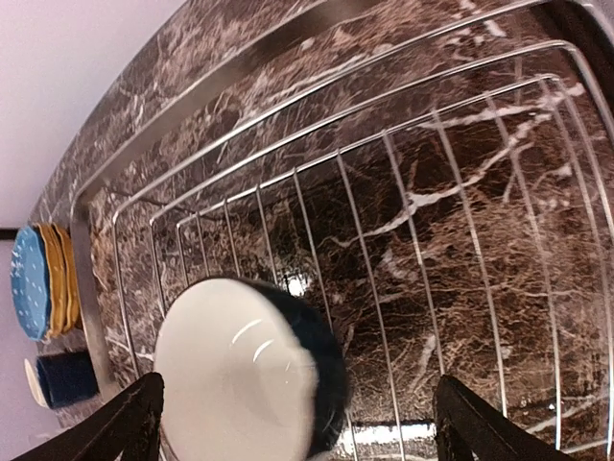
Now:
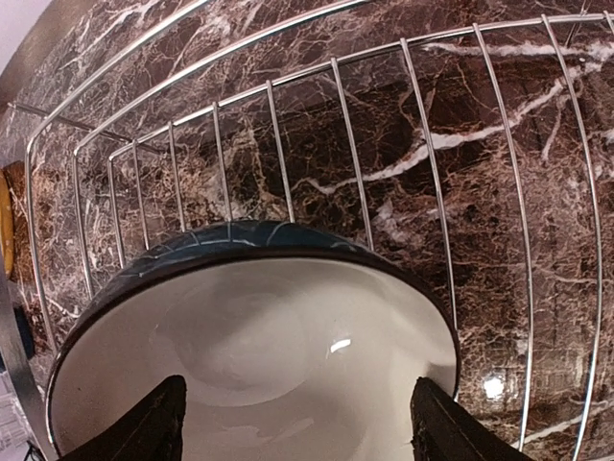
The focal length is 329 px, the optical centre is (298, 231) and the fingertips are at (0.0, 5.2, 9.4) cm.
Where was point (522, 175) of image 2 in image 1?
[488, 217]
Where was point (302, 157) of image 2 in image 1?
[325, 220]
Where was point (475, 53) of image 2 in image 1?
[445, 126]
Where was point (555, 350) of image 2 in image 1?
[535, 353]
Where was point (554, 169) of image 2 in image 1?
[514, 209]
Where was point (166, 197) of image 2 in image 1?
[223, 255]
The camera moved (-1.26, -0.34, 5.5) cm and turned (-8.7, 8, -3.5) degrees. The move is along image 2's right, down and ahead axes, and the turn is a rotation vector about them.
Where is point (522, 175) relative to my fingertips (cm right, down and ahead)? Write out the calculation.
Match in image 1: (488, 217)
Lens distortion: too large to triangulate
Depth by eye ≈ 11.6 cm
Right of the camera ≈ 9.5 cm
Down from the camera ≈ -2.4 cm
Offset = (right, down, depth) - fingertips = (9.5, -2.4, 11.6) - (0.0, 5.2, 9.4) = (9.5, -7.6, 2.2) cm
If I closed now, would that point be between the fingertips? no
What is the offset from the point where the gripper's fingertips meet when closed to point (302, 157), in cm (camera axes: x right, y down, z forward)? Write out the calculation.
Match in image 1: (325, 220)
Lens distortion: small
With the camera's turn undone = (325, 220) rotated by (8.7, -8, 3.5) degrees = (281, 170)
Parallax in x = 281 - 302 = -21 px
Pixels from centre = 281 - 298 = -17 px
Depth = (focal length * move right - pixels from centre * move ahead) / parallax = (329 * (-1.26) - (-17) * 5.5) / (-21) = (-414.54 - (-93.5)) / (-21) = -321.04 / (-21) = 15.3 cm
Right of the camera = (x - centre x) * depth / focal length = (302 - 298) * 15.3 / 329 = 0.2 cm
Down from the camera = (y - centre y) * depth / focal length = (157 - 231) * 15.3 / 329 = -3.4 cm
Offset = (right, down, depth) - fingertips = (0.2, -3.4, 15.3) - (0.0, 5.2, 9.4) = (0.2, -8.6, 5.9) cm
If I closed now, would that point be between the fingertips? no
